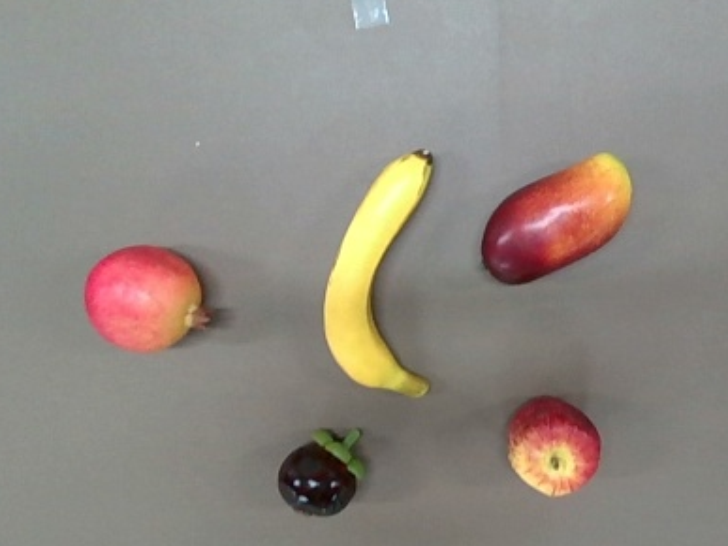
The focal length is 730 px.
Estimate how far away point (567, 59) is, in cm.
53.0
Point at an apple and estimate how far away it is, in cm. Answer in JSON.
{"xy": [553, 445], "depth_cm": 54.0}
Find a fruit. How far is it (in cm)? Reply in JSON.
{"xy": [316, 479], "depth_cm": 55.6}
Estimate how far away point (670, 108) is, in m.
0.540
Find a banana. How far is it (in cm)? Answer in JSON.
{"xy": [354, 283], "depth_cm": 53.9}
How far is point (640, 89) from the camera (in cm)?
53.6
